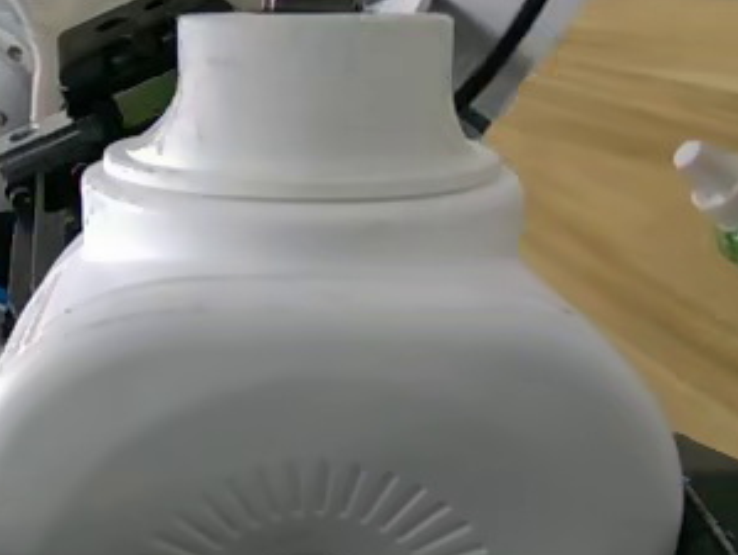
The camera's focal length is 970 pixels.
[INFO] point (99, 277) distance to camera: 7.2 cm
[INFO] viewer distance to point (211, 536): 7.0 cm
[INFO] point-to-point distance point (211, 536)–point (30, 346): 2.0 cm
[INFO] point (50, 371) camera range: 6.6 cm
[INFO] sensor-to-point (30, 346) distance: 6.9 cm
